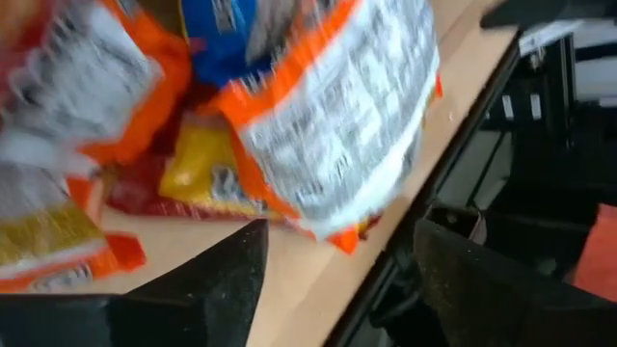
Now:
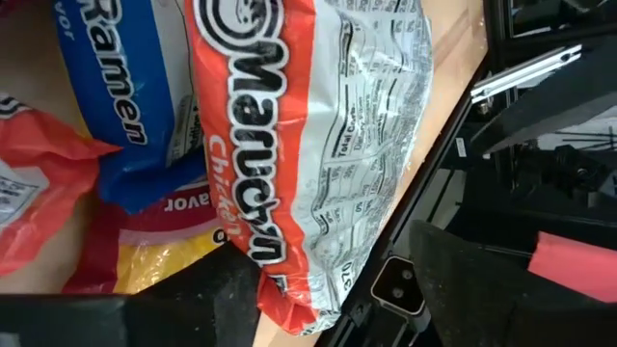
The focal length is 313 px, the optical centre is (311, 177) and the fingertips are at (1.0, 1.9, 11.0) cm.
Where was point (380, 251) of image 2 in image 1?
[424, 198]
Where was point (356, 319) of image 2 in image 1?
[401, 261]
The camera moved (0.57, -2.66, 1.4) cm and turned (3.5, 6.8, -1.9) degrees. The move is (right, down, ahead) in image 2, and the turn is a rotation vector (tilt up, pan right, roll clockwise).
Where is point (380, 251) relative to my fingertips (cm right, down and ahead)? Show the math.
Match in image 1: (424, 198)
Lens distortion: small
Corrected for the turn = (424, 198) rotated by (-3.5, -6.8, 1.9) degrees = (383, 219)
Shift in y = 219 - 251 = -32 px
Pixels from centre = 219 - 177 = 42 px
Depth = (focal length · move down - pixels from centre · move ahead) / shift = (313 · (-2.66) - 42 · 1.4) / (-32) = (-832.58 - 58.8) / (-32) = -891.38 / (-32) = 27.9 cm
Right of the camera = (x - centre x) · depth / focal length = (380 - 311) · 27.9 / 313 = 6.2 cm
Down from the camera = (y - centre y) · depth / focal length = (251 - 177) · 27.9 / 313 = 6.6 cm
Offset = (right, down, depth) - fingertips = (6.2, 6.6, 27.9) - (1.0, 1.9, 11.0) = (5.2, 4.7, 16.9) cm
Between the fingers? no
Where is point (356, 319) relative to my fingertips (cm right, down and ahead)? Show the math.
Match in image 1: (401, 261)
Lens distortion: small
Corrected for the turn = (401, 261) rotated by (-3.5, -6.8, 1.9) degrees = (360, 282)
Shift in y = 282 - 319 = -37 px
Pixels from centre = 282 - 177 = 105 px
Depth = (focal length · move down - pixels from centre · move ahead) / shift = (313 · (-2.66) - 105 · 1.4) / (-37) = (-832.58 - 147) / (-37) = -979.58 / (-37) = 26.5 cm
Right of the camera = (x - centre x) · depth / focal length = (356 - 311) · 26.5 / 313 = 3.8 cm
Down from the camera = (y - centre y) · depth / focal length = (319 - 177) · 26.5 / 313 = 12.0 cm
Offset = (right, down, depth) - fingertips = (3.8, 12.0, 26.5) - (1.0, 1.9, 11.0) = (2.8, 10.1, 15.5) cm
Between the fingers? no
